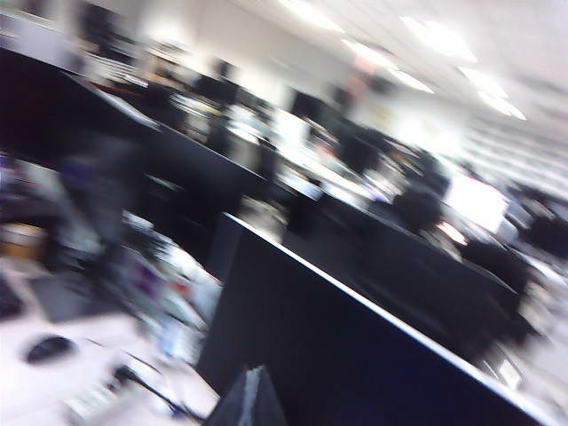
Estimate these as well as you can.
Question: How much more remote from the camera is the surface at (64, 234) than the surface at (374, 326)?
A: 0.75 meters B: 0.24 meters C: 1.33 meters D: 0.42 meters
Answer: A

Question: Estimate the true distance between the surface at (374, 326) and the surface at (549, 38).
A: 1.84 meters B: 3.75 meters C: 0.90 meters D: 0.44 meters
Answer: B

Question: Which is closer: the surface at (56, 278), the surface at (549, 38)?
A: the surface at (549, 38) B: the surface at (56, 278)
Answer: B

